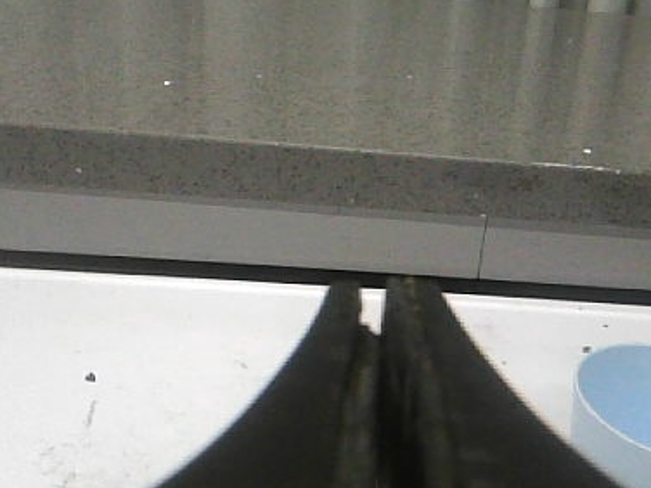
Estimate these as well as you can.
<question>Taking depth into account, what's the distance between the surface at (68, 327) and the surface at (45, 421)?</question>
<answer>Approx. 82 millimeters</answer>
<question>Taking depth into account, what's the distance between the surface at (636, 4) and the surface at (324, 424)?</question>
<answer>Approx. 1181 millimeters</answer>
<question>Taking depth into account, what's the distance between the surface at (231, 409) and the surface at (274, 137)?</question>
<answer>Approx. 172 millimeters</answer>
<question>Which is farther out, the surface at (45, 421) or the surface at (636, 4)?</question>
<answer>The surface at (636, 4)</answer>
<question>100 millimeters: is the surface at (324, 424) farther than that from the camera?</question>
<answer>No</answer>
<question>Report the depth value at the surface at (231, 409).</question>
<answer>Approx. 440 millimeters</answer>
<question>Report the depth value at the surface at (463, 253).</question>
<answer>Approx. 559 millimeters</answer>
